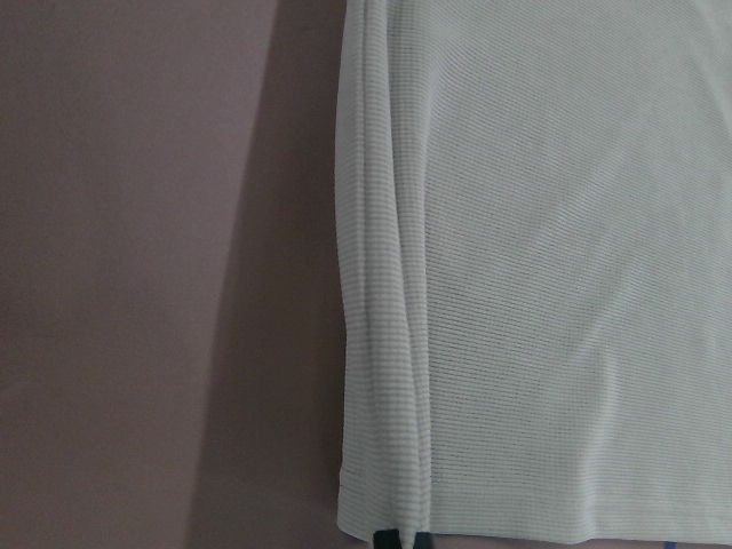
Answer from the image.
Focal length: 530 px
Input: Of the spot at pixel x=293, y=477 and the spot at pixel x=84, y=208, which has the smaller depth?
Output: the spot at pixel x=84, y=208
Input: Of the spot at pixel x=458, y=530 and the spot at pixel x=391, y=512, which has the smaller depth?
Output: the spot at pixel x=391, y=512
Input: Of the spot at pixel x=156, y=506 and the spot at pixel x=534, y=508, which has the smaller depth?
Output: the spot at pixel x=156, y=506
